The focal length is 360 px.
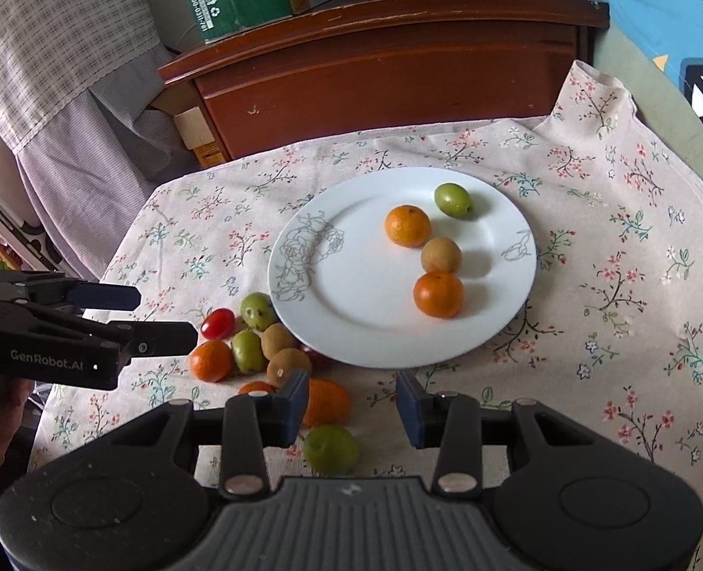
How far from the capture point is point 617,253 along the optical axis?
235 millimetres

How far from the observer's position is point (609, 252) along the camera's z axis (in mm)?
238

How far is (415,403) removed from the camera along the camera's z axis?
3.91 inches

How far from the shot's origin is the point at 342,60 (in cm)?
32.8

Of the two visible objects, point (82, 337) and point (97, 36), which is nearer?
point (82, 337)

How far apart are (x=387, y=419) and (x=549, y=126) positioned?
13.89 inches

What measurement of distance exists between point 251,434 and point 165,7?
901mm

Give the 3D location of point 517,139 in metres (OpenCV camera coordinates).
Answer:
(0.175, -0.155, 0.334)

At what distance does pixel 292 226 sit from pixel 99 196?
492mm

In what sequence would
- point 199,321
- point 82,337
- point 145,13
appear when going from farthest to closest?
point 145,13 > point 199,321 > point 82,337

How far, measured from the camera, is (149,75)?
511 mm

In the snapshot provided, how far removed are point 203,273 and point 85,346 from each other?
223 millimetres

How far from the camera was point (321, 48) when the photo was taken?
0.317 meters

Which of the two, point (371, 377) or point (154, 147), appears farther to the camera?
point (154, 147)

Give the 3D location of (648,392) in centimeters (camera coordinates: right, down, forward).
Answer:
(19.0, 6.7, 16.6)

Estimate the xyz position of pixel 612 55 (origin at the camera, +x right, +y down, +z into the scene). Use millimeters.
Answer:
(257, -228, 232)

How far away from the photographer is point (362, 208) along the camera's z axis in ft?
1.060

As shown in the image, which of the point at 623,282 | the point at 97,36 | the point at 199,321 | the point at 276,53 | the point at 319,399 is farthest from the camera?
the point at 97,36

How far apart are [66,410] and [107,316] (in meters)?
0.114

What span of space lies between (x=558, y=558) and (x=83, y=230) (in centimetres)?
78.6

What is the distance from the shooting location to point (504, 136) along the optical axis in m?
0.345

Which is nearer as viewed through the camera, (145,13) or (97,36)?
(97,36)

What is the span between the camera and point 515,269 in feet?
0.775
